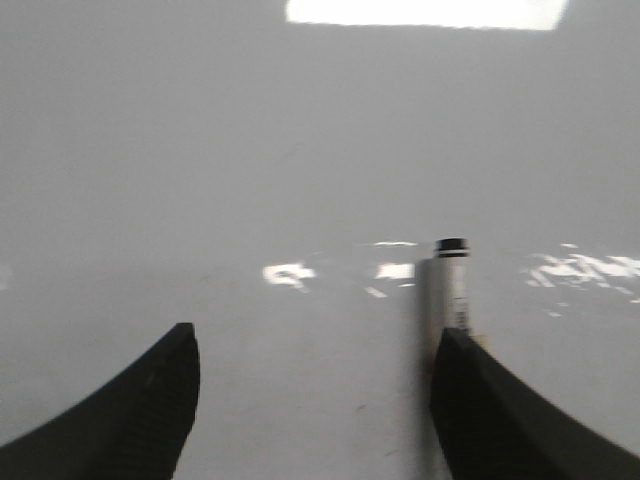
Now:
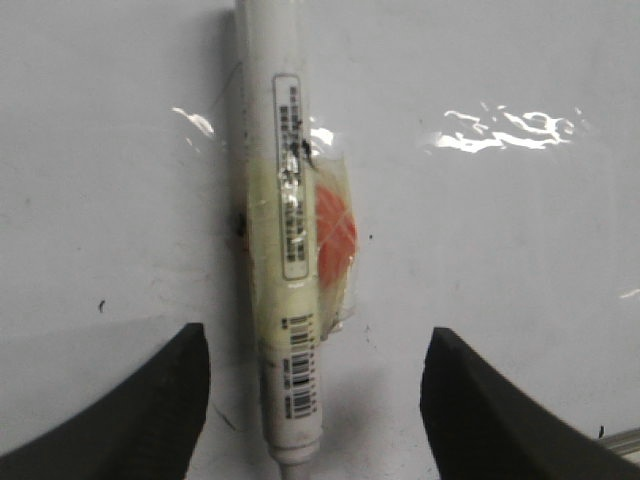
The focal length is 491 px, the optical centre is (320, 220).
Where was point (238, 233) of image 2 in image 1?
[428, 372]
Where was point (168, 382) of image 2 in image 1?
on the gripper
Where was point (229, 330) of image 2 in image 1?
[424, 427]
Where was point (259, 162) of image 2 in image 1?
hidden
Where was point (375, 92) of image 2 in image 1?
[500, 296]
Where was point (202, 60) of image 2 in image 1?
[412, 284]
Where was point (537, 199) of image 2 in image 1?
[606, 357]
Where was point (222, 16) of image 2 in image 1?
[422, 263]
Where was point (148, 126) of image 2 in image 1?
[387, 317]
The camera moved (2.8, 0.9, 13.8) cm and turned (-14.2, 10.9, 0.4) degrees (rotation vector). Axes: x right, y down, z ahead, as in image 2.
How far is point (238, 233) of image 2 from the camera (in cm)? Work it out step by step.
In image 1: (428, 372)
Lens distortion: small
With the camera's turn undone = (428, 372) rotated by (14.2, -10.9, -0.4) degrees = (331, 243)
Shift in x = 331 − 238 = 93 px
Pixels from centre = 331 − 320 = 11 px
Depth = (focal length × move right − pixels from centre × move ahead) / shift = (491 × 2.8 − 11 × 13.8) / 93 = (1374.8 − 151.8) / 93 = 1223 / 93 = 13.2 cm
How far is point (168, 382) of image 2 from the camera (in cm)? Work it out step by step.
In image 1: it moves with the camera, so can't triangulate
Depth by eye ≈ 8.5 cm
